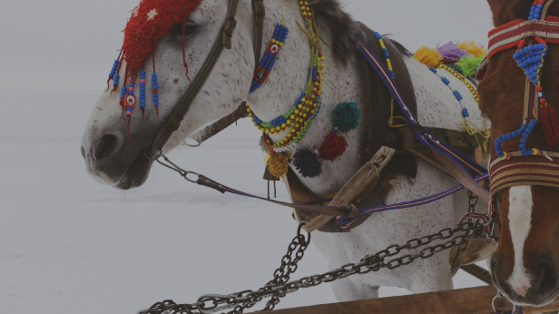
Is it the beaded necklace at (x=303, y=110) or the red beaded tassel at (x=550, y=122) that's closer to the camera? Answer in a sentence.
=> That would be the red beaded tassel.
how far apart the red beaded tassel at (x=550, y=122) and the metal chain at (x=312, y=281)
Roughly is fine. Answer in a sentence.
=> My estimate is 0.7 meters.
Camera-to-metal chain at (x=312, y=281) range? Roughly is fine. Tell me briefly.
=> Maybe 1.5 meters.
